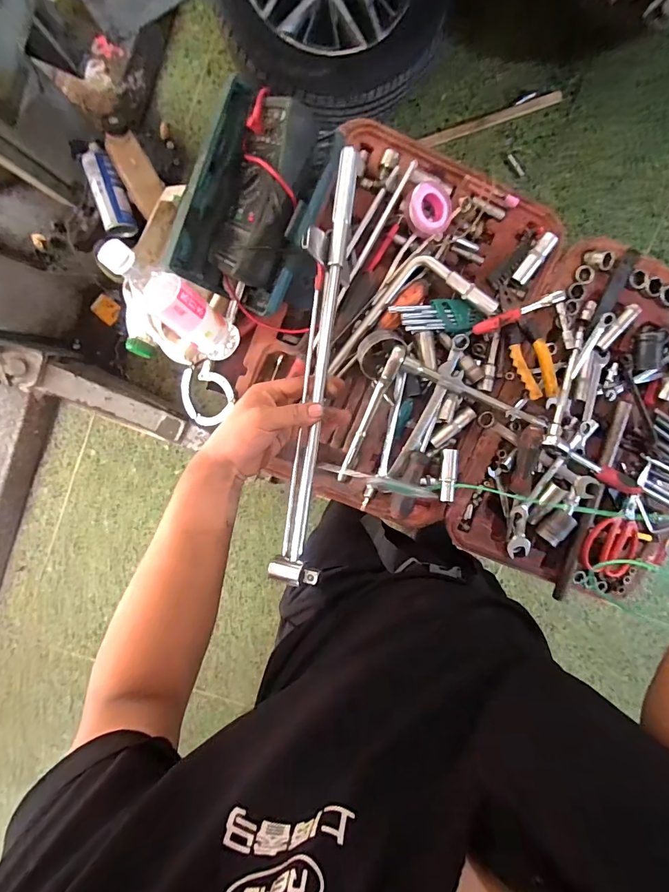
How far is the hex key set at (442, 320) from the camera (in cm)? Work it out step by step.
Edges: (391, 312), (479, 312)
True size: about 12.4 cm
Size in the image = 479 - 391 = 88 px
Focal length: about 410 px
Depth = focal length * true size / size in the image = 410 * 12.4 / 88 = 57.8 cm
